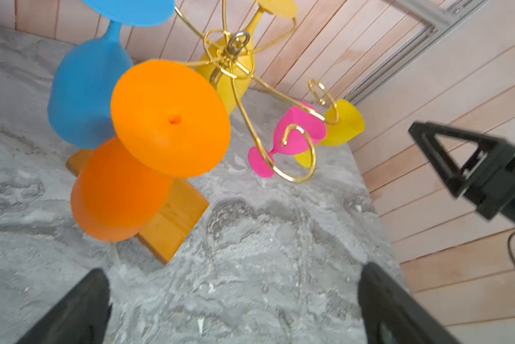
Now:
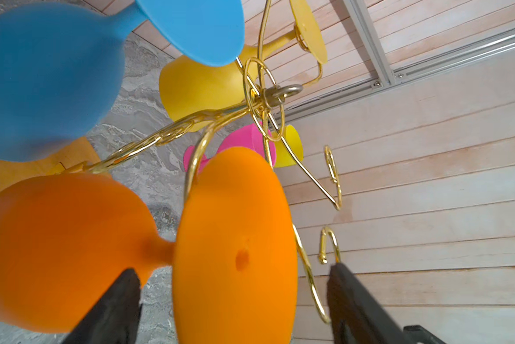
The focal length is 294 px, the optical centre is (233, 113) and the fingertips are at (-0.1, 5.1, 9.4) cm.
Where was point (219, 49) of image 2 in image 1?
[155, 14]
